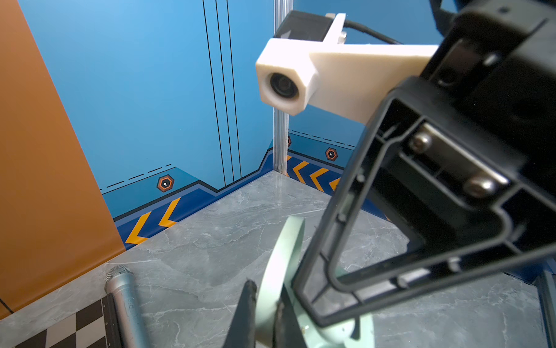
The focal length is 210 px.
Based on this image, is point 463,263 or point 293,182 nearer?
point 463,263

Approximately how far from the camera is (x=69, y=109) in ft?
1.168

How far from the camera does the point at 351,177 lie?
0.257 feet

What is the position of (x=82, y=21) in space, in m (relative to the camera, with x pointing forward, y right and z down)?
(0.336, -0.342, -0.250)

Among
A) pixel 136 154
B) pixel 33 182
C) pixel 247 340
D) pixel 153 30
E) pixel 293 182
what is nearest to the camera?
pixel 247 340

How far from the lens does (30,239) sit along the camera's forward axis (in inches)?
14.28

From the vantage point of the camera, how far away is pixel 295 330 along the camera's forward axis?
0.066 metres

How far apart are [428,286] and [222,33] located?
64.1cm

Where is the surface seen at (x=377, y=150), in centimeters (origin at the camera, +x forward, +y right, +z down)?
(8.1, 3.7, -0.8)

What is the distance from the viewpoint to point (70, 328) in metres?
0.305

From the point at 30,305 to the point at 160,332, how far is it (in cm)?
27.7

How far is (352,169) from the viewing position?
7.9cm

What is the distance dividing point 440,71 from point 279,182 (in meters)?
0.694

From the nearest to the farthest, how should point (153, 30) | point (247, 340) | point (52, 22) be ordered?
point (247, 340) → point (52, 22) → point (153, 30)

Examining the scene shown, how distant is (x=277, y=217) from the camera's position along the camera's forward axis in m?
0.603

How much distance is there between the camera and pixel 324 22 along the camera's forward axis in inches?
4.47

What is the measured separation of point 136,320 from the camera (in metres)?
0.328

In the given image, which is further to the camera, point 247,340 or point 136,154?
point 136,154

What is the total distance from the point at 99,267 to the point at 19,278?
12.3 cm

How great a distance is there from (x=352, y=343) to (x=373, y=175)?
69 millimetres

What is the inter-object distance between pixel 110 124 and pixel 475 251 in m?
0.550

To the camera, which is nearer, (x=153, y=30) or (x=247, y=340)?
(x=247, y=340)

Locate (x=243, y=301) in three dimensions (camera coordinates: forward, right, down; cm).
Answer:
(7.7, -1.3, 4.5)
